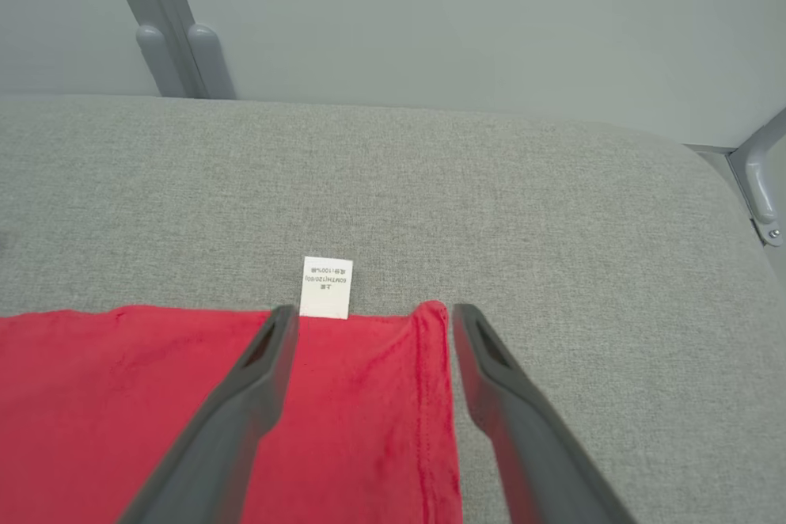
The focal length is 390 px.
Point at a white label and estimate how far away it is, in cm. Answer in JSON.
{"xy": [326, 287], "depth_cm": 21.1}
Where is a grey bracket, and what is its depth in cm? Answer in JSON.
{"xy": [757, 176], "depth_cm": 67.1}
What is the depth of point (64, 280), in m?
0.216
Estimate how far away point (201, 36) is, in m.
0.515
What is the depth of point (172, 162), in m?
0.261
